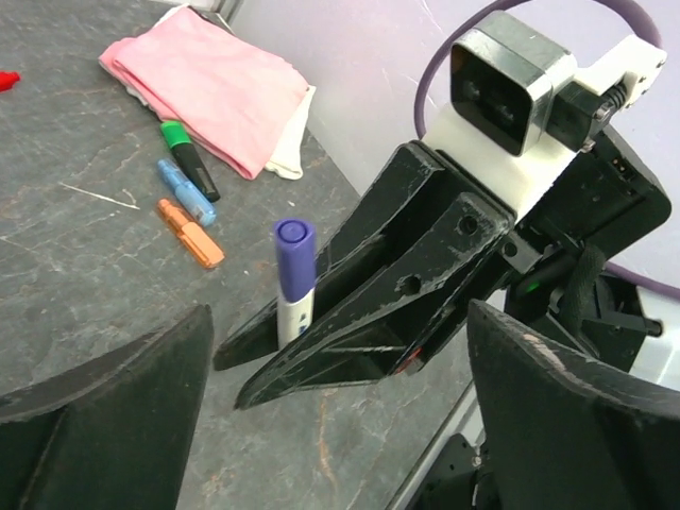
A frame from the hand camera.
Of the blue-purple pen cap near (x=295, y=231) or the black-and-green marker near (x=183, y=149), which one would someone be wrong to call the one on the right in this photo? -> the black-and-green marker
To crop the orange marker near (x=186, y=228) out of the photo while keeping the black-and-green marker near (x=183, y=149), which edge should you trim from: top or bottom? -> bottom
Would a stick that only spans the distance from the camera to the blue-purple pen cap near (x=295, y=231) be long enough to touch the blue marker near (x=189, y=196) from the camera? -> no
For someone facing the camera, would it be right to tell them the orange marker near (x=186, y=228) is on their left compared to the blue-purple pen cap near (x=295, y=231)? -> no
With a gradient filter shading the upper part of the frame, which of the blue-purple pen cap near (x=295, y=231) or the black-and-green marker near (x=183, y=149) receives heavier shading? -> the black-and-green marker
If a second camera were placed far out along the first camera's view direction, facing back at it, which object would it see as closer, the blue marker near (x=189, y=196) or the blue-purple pen cap near (x=295, y=231)? -> the blue marker
